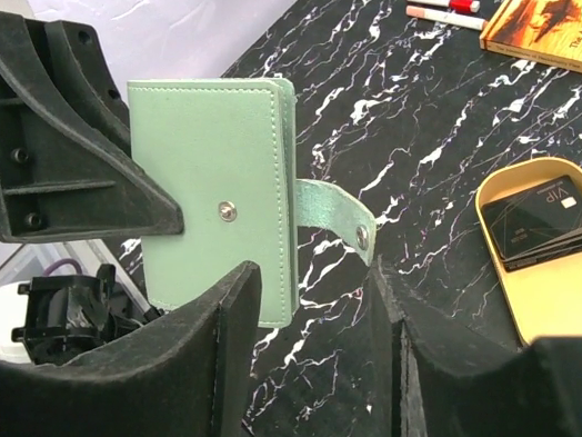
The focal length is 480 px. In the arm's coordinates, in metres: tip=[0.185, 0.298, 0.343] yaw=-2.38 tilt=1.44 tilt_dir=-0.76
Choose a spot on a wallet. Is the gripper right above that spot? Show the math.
Wallet: pixel (213, 145)
Going straight down, the gripper lands at: (465, 423)
Error right in the image ≈ -0.042 m
Error up in the image ≈ 0.061 m
Image right, in the arm's axes = (cos(yaw), sin(yaw)) = (cos(-2.38), sin(-2.38)) = (-0.724, -0.690)
Image up, in the arm's axes = (-sin(yaw), cos(yaw)) = (0.690, -0.724)
Move = error right × image right + error up × image up = -0.042 × (-0.724, -0.690) + 0.061 × (0.690, -0.724) = (0.072, -0.015) m
New position = tip + move = (0.185, 0.298) + (0.072, -0.015) = (0.257, 0.283) m
Length of the move = √(0.072² + (-0.015)²) = 0.074 m
Lined up (within 0.02 m)? 0.074 ≥ 0.02, so no
